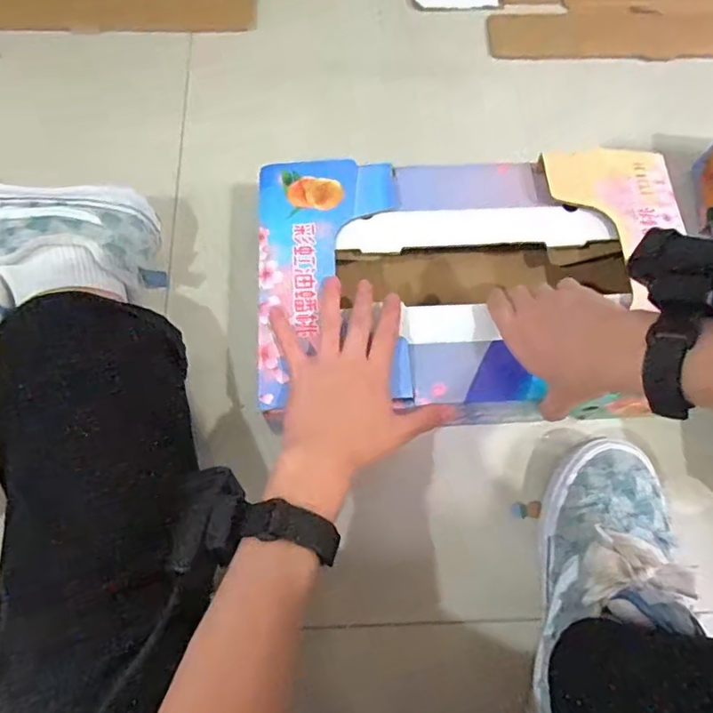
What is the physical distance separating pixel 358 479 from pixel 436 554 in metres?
0.099

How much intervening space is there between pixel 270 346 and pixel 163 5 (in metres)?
0.549

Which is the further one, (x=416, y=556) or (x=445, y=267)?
(x=445, y=267)

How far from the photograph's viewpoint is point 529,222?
53.6 cm

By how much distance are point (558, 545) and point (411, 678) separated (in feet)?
0.569

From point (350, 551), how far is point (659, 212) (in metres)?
0.437

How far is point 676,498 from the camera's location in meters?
0.534

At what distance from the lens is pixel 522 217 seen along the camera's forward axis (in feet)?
1.769

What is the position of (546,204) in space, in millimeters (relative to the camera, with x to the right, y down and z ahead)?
(187, -150, 545)

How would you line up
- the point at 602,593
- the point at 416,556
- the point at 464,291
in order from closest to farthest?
the point at 602,593 → the point at 416,556 → the point at 464,291

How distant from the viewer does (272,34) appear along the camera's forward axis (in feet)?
2.384

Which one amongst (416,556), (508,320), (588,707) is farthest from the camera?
(416,556)

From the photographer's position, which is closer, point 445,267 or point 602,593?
point 602,593

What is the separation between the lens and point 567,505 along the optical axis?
0.482m

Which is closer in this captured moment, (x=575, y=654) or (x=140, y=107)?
(x=575, y=654)

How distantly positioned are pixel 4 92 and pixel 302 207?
18.67 inches

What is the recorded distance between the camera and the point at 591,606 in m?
0.406

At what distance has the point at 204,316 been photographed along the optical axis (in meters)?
0.588

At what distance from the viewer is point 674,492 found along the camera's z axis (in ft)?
1.768

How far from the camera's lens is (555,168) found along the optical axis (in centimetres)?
53.7

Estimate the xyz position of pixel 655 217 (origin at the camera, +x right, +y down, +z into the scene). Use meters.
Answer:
(0.285, -0.133, 0.527)

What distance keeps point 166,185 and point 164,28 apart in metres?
0.240

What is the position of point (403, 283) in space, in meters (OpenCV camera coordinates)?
(0.050, -0.078, 0.591)
